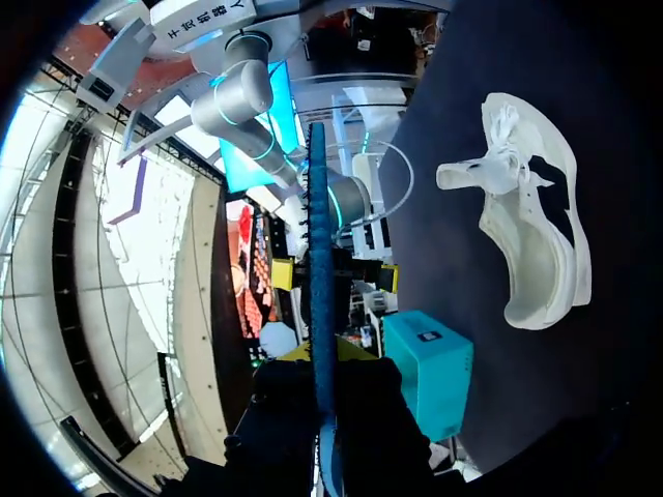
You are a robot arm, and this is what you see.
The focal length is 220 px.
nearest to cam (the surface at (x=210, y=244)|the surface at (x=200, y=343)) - the surface at (x=200, y=343)
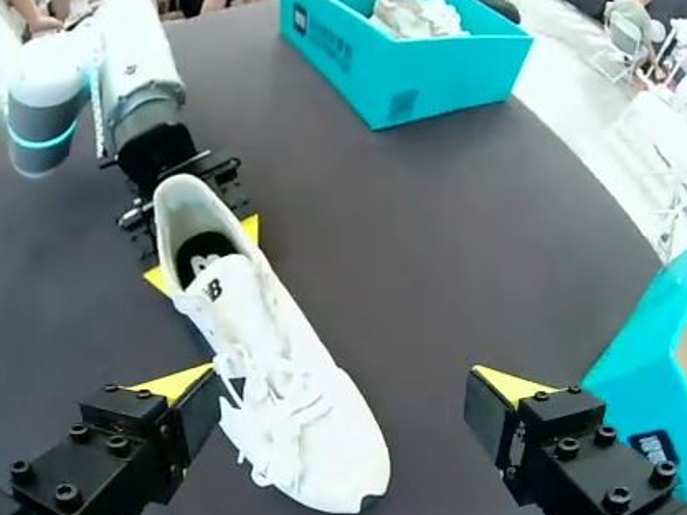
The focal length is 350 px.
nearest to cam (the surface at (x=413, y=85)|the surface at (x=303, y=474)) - the surface at (x=303, y=474)
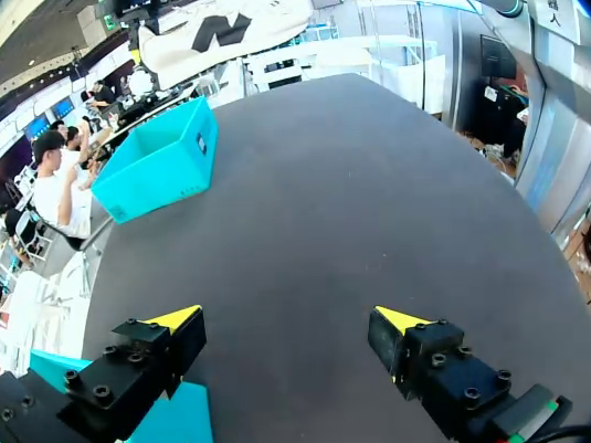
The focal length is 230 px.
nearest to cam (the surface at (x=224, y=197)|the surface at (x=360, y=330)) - the surface at (x=360, y=330)
